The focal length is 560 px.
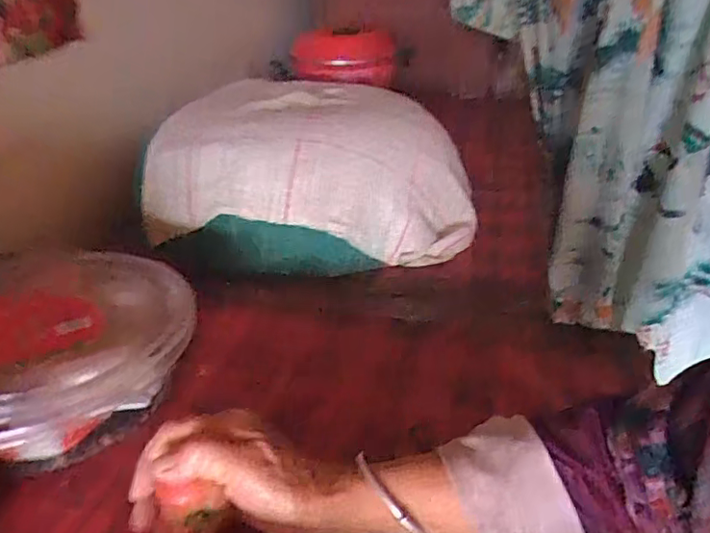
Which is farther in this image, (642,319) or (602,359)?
(642,319)

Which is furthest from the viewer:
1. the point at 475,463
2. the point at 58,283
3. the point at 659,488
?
the point at 58,283

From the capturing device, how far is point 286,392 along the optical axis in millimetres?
479

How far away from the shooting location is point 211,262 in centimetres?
66.2

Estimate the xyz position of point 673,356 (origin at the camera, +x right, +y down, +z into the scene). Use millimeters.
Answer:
(764, 216, 1351)

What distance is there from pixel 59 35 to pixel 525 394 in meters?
0.708

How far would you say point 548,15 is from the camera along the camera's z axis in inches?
43.88

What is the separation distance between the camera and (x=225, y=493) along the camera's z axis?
1.064 feet

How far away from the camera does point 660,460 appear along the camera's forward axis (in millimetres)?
297

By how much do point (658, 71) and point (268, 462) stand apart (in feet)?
3.660

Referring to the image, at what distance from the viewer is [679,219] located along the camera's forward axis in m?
1.246

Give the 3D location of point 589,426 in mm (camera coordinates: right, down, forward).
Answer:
(141, 96, 339)

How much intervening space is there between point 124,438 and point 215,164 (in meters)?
0.336

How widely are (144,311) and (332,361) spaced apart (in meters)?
0.168

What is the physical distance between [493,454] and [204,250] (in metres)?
0.430

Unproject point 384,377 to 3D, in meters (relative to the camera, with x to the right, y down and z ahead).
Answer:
(0.026, 0.099, 0.502)

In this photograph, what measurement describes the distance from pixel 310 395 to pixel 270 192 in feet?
0.855

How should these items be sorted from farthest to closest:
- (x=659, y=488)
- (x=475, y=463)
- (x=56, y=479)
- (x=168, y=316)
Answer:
1. (x=168, y=316)
2. (x=56, y=479)
3. (x=475, y=463)
4. (x=659, y=488)

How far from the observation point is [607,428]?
13.13 inches

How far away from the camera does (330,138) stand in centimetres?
69.8

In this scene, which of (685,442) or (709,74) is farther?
(709,74)

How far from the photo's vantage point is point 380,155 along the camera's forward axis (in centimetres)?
70.2

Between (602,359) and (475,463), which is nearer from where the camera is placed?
(475,463)
